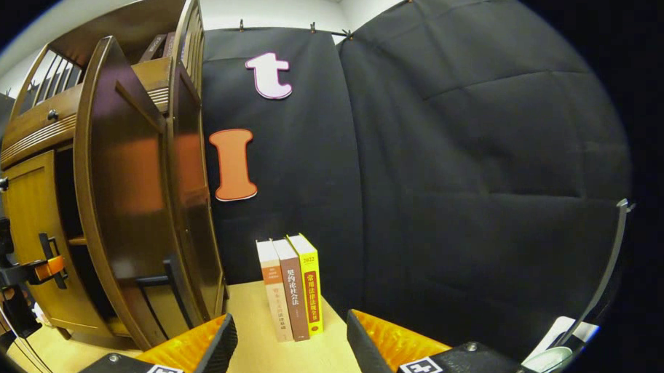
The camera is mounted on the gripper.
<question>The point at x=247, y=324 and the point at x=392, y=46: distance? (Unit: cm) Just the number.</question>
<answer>137.3</answer>
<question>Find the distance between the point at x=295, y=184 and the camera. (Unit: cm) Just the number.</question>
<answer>99.8</answer>
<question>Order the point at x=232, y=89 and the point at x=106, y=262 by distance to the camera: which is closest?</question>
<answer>point at x=106, y=262</answer>
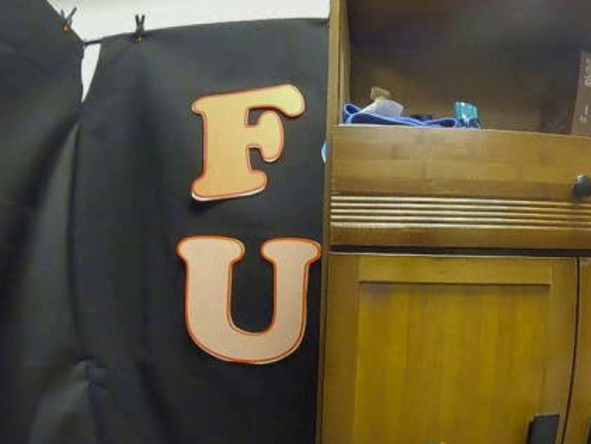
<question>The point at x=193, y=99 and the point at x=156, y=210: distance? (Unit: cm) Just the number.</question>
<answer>38.7</answer>
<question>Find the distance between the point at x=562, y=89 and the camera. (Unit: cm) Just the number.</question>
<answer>88.8</answer>
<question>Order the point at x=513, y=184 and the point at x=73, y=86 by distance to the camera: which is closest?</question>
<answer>point at x=513, y=184</answer>
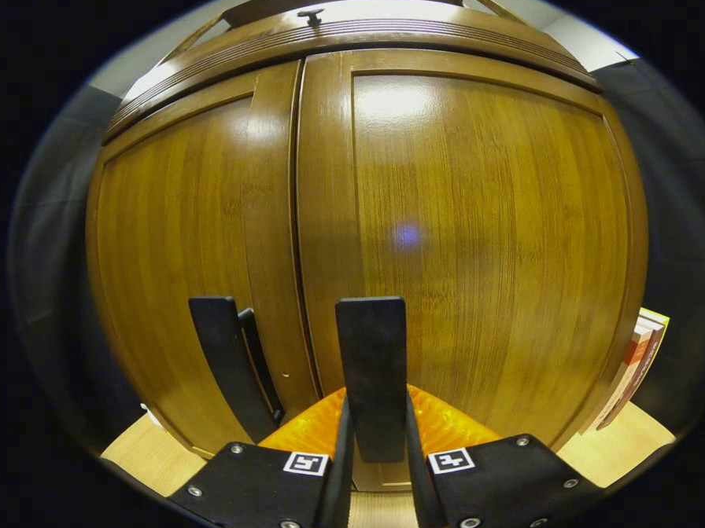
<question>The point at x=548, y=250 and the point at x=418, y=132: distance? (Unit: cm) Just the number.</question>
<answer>12.3</answer>
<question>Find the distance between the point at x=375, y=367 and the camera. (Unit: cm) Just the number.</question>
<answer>10.9</answer>
